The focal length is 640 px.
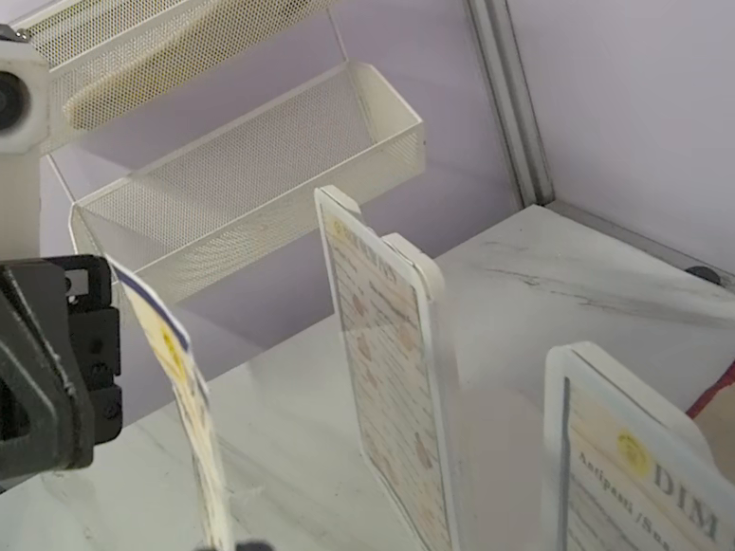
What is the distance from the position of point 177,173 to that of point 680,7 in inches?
17.42

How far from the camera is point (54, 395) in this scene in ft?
0.51

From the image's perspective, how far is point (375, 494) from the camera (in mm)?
510

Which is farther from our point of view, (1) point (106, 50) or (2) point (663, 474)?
(1) point (106, 50)

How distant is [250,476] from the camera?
1.845 feet

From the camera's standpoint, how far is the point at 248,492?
0.55 m

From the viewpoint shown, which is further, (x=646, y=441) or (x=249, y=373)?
(x=249, y=373)

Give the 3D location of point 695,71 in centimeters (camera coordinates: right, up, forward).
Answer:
(23.8, 14.7, 54.0)

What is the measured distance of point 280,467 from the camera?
56.1 cm

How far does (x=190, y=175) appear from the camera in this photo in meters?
0.63

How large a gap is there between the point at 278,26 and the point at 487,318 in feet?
1.03

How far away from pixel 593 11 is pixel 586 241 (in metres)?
0.20

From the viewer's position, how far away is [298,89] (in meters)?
0.65

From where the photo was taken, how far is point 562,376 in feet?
0.83

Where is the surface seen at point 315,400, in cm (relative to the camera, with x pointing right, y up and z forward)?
(-5.5, -10.9, 61.5)

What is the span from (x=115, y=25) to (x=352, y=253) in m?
0.34

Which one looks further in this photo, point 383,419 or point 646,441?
point 383,419
